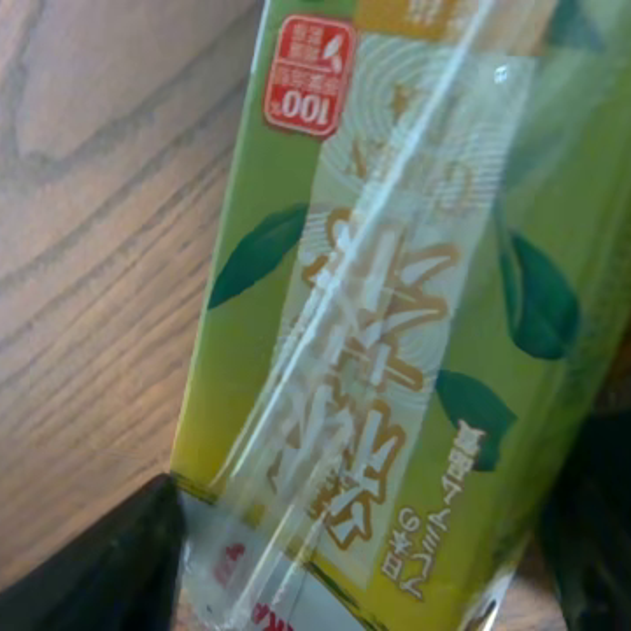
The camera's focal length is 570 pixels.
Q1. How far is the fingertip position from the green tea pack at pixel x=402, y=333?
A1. Estimated at 3.9 centimeters.

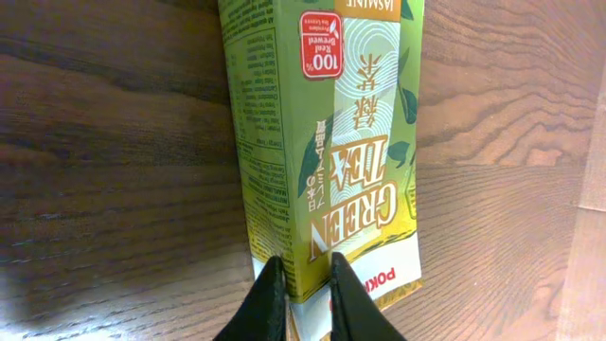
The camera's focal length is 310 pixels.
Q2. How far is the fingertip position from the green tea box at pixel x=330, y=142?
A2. Estimated at 4.4 centimeters.

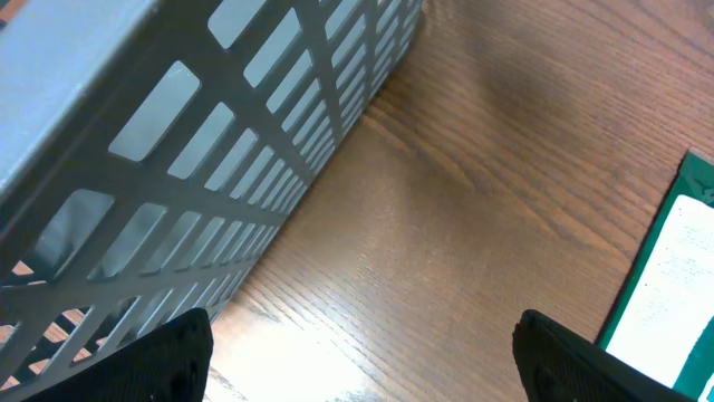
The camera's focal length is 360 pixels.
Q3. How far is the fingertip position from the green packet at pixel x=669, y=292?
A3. Estimated at 29.7 centimeters.

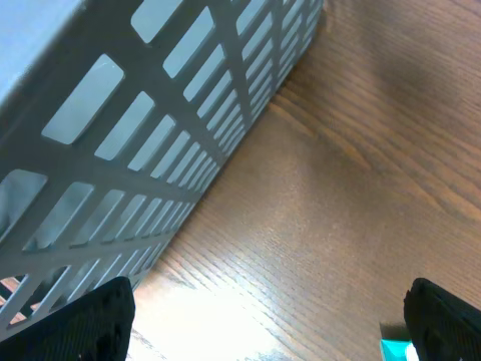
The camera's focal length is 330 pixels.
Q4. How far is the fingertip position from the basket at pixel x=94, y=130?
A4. Estimated at 7.3 centimeters.

